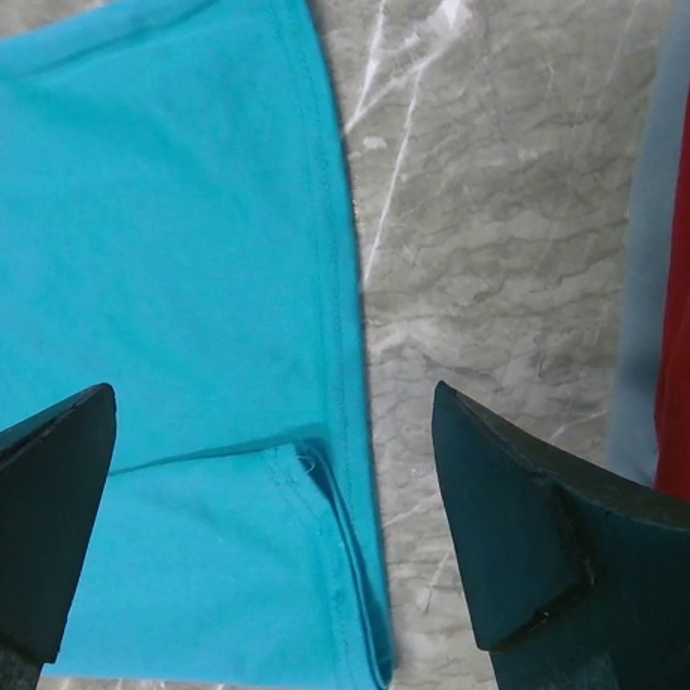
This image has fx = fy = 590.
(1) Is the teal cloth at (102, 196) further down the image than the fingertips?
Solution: no
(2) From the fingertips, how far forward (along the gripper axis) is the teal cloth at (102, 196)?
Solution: around 140 mm
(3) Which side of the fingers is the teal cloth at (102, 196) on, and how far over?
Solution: left 83 mm
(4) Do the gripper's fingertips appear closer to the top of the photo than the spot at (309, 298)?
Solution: no
